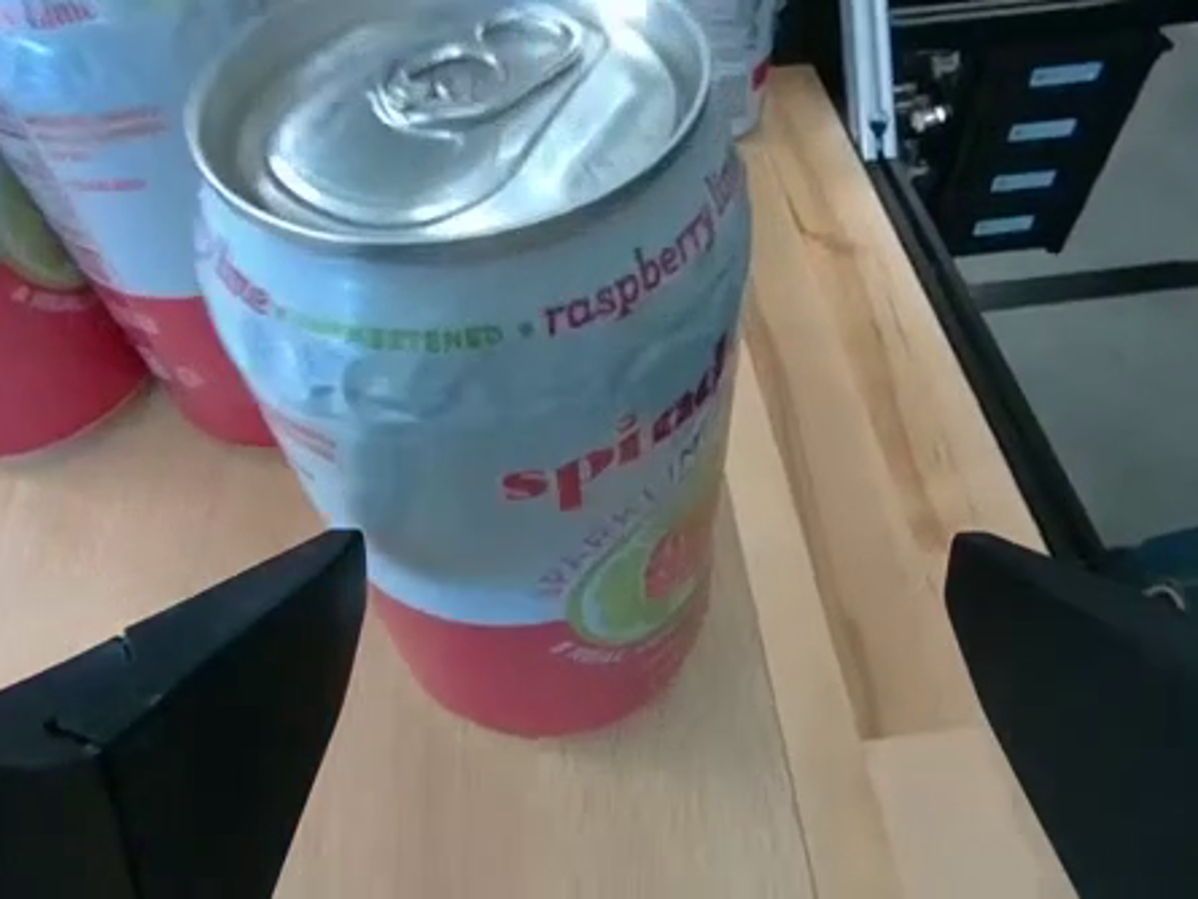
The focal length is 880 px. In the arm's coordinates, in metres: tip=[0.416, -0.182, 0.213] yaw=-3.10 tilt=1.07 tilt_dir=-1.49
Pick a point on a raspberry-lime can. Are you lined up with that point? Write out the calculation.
Raspberry-lime can: at (502, 335)
Spot straight below the gripper: (666, 774)
Offset right in the image ≈ -0.016 m
Offset up in the image ≈ 0.006 m
Image right, in the arm's axes = (cos(yaw), sin(yaw)) = (cos(-3.10), sin(-3.10)) = (-0.999, -0.042)
Image up, in the arm's axes = (-sin(yaw), cos(yaw)) = (0.042, -0.999)
Move = offset right * image right + offset up * image up = -0.016 * (-0.999, -0.042) + 0.006 * (0.042, -0.999) = (0.016, -0.005) m
Target = tip + move = (0.416, -0.182) + (0.016, -0.005) = (0.432, -0.187) m
Distance to move = sqrt(0.016^2 + (-0.005)^2) = 0.017 m
Lined up (within 0.02 m)? 0.017 < 0.02, so yes
